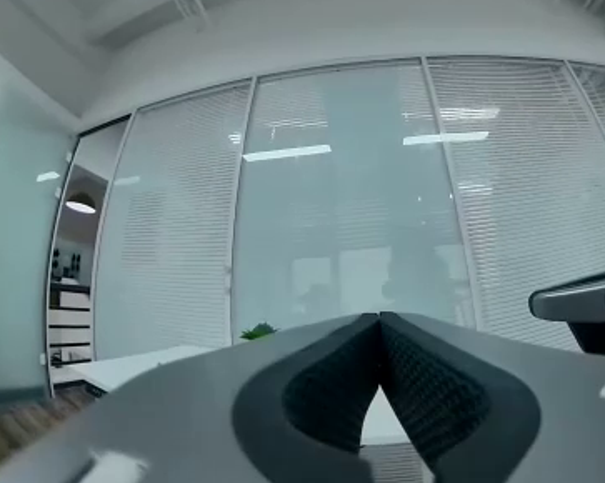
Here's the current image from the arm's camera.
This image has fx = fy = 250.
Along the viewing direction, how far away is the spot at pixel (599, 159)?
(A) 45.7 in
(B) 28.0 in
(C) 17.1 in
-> B
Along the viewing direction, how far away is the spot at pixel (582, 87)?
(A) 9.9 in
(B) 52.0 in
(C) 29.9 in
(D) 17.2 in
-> C
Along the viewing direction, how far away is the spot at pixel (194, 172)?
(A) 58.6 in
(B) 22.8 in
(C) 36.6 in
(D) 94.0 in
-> A
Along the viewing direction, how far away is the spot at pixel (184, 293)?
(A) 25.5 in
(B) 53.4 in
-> B
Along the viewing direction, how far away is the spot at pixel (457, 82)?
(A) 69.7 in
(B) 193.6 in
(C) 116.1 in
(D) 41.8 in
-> D
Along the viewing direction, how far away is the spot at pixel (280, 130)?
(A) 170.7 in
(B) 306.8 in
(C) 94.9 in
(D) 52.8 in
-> D
